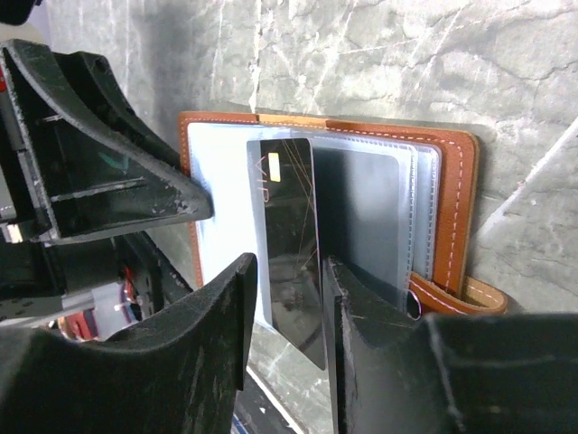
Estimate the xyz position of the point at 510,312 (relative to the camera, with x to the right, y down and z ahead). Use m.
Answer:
(0.062, 0.026, 0.106)

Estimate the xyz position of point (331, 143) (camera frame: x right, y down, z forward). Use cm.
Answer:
(1.5, -2.6, 13.8)

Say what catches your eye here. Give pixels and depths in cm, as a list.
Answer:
- tan-brown leather card holder [454,181]: 10.5 cm
- dark glossy credit card [285,208]: 15.1 cm

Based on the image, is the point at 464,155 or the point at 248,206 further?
the point at 248,206

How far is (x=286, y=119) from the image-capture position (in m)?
0.166

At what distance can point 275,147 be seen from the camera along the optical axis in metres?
0.146

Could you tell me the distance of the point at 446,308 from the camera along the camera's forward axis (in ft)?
0.359

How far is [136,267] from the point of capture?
386 millimetres

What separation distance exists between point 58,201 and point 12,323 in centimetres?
22.2

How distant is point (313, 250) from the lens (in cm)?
14.8

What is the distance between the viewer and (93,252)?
0.395m

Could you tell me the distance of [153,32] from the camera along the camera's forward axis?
0.859 feet

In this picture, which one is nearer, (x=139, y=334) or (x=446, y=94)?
(x=139, y=334)

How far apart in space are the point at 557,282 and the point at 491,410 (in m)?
0.084

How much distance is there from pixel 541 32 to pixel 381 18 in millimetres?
48

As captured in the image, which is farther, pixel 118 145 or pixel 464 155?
pixel 118 145

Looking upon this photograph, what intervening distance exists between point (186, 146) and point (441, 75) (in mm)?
144

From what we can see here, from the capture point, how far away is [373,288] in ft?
0.444
